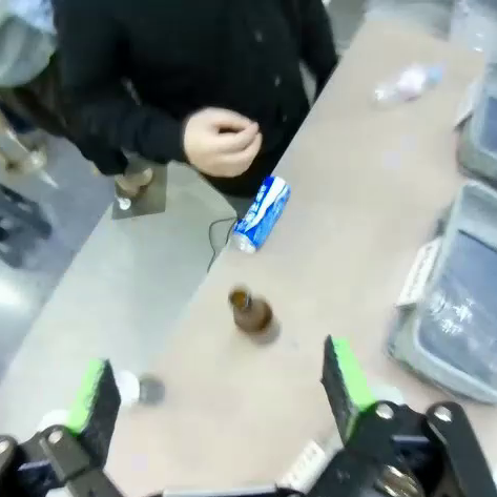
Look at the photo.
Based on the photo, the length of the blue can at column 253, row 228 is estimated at 0.137 m.
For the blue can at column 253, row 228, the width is 0.047 m.
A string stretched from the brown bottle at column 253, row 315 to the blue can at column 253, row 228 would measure 0.190 m.
